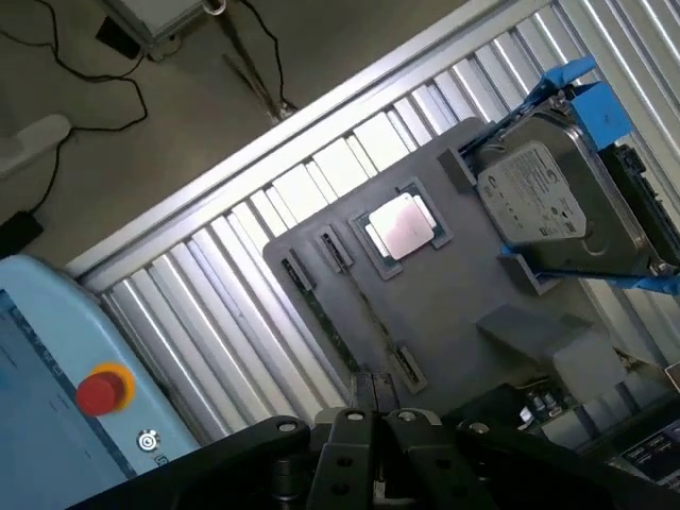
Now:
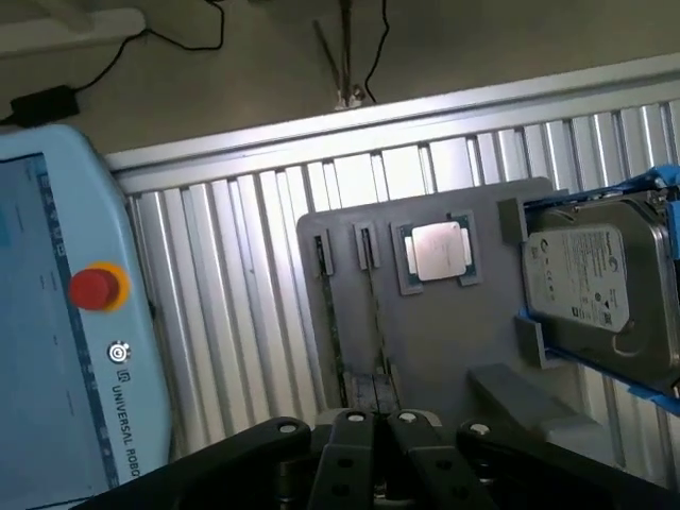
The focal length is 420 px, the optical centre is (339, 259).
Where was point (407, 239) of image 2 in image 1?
[368, 227]
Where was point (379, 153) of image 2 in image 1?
[311, 159]
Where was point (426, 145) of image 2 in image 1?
[351, 133]
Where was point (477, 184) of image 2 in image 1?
[413, 149]
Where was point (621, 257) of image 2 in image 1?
[555, 167]
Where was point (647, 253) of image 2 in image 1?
[573, 155]
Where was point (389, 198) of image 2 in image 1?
[337, 196]
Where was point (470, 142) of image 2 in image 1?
[390, 114]
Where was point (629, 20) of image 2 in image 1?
out of view
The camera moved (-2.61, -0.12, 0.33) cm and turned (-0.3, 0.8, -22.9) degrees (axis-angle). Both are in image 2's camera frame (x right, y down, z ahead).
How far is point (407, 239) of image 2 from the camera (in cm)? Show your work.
Same point in image 1: (368, 227)
Lens distortion: small
Corrected for the turn = (368, 227) rotated by (0.3, -0.8, 22.9) degrees = (373, 238)
Shift in x = 373 - 407 = -34 px
Pixels from centre = 373 - 339 = 34 px
Depth = (focal length * move right - pixels from centre * move ahead) / shift = (420 * (-2.61) - 34 * 0.33) / (-34) = (-1096.2 - 11.22) / (-34) = -1107.42 / (-34) = 32.6 cm
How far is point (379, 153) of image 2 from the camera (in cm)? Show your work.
Same point in image 1: (311, 159)
Lens distortion: small
Corrected for the turn = (311, 159) rotated by (0.3, -0.8, 22.9) degrees = (347, 153)
Shift in x = 347 - 379 = -32 px
Pixels from centre = 347 - 339 = 8 px
Depth = (focal length * move right - pixels from centre * move ahead) / shift = (420 * (-2.61) - 8 * 0.33) / (-32) = (-1096.2 - 2.64) / (-32) = -1098.84 / (-32) = 34.3 cm
